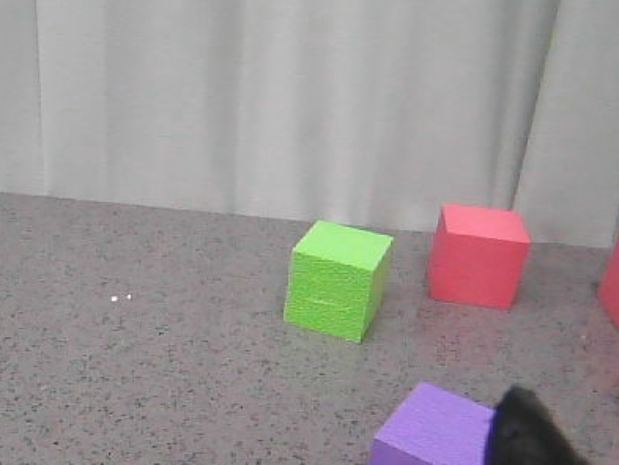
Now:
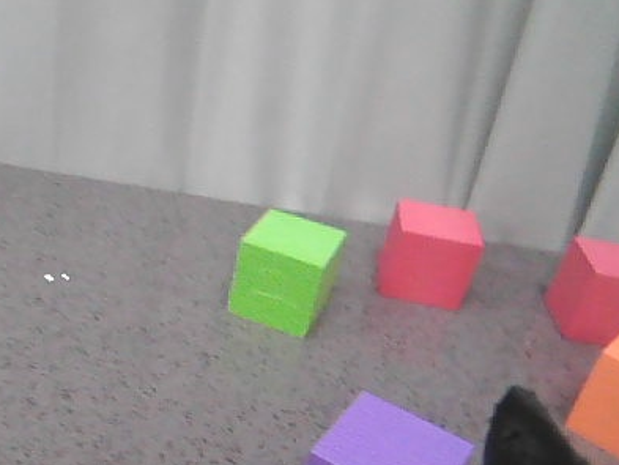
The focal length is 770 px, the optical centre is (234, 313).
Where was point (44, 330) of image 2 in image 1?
[114, 345]
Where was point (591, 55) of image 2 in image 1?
out of view
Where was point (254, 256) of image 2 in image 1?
[305, 264]
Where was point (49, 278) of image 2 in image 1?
[114, 299]
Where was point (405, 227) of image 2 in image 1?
[451, 230]
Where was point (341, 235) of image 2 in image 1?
[388, 240]
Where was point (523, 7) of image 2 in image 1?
[554, 12]
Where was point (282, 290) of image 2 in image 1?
[337, 296]
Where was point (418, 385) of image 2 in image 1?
[475, 380]
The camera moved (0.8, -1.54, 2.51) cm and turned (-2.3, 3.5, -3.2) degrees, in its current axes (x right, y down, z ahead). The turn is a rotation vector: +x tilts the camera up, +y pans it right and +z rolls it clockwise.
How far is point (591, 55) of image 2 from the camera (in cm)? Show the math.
Same point in image 1: out of view, so can't triangulate
Estimated depth ≈ 62.1 cm
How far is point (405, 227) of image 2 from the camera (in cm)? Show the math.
Same point in image 1: (451, 230)
Lens distortion: small
Without the rotation = (451, 230) rotated by (2.3, -3.5, 3.2) degrees = (407, 211)
Parallax in y = 211 − 227 = -16 px
Pixels from centre = 211 − 313 = -102 px
Depth = (focal length × move down − pixels from centre × move ahead) / parallax = (770 × (-1.54) − (-102) × 2.51) / (-16) = (-1185.8 − (-256.02)) / (-16) = -929.78 / (-16) = 58.1 cm
